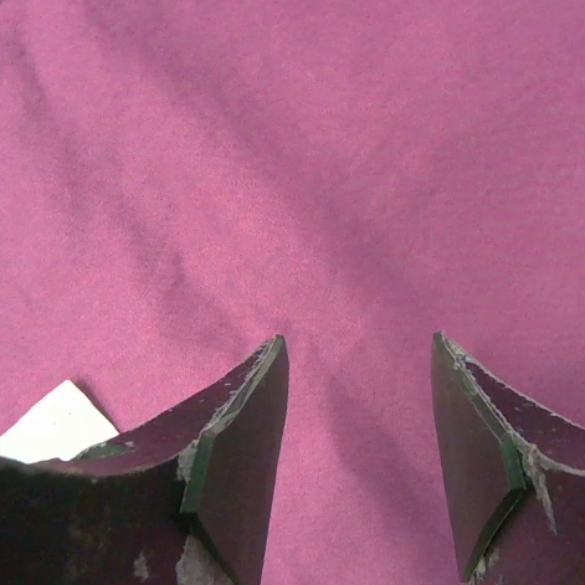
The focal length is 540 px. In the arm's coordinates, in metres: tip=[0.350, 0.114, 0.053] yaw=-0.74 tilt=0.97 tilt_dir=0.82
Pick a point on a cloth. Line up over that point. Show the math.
Cloth: pixel (565, 174)
Going straight down, the gripper lands at: (356, 345)
Gap right in the picture: about 0.076 m
Gap up in the picture: about 0.063 m
Picture right, in the arm's axes = (cos(yaw), sin(yaw)) = (cos(-0.74), sin(-0.74)) = (0.738, -0.674)
Picture up, in the arm's axes = (-sin(yaw), cos(yaw)) = (0.674, 0.738)
Move = gap right * picture right + gap up * picture up = 0.076 * (0.738, -0.674) + 0.063 * (0.674, 0.738) = (0.099, -0.005) m
Goal = tip + move = (0.350, 0.114) + (0.099, -0.005) = (0.449, 0.109) m
Length of the move = sqrt(0.099^2 + (-0.005)^2) = 0.099 m
Lined up before moving (within 0.02 m)? 0.099 >= 0.02, so no
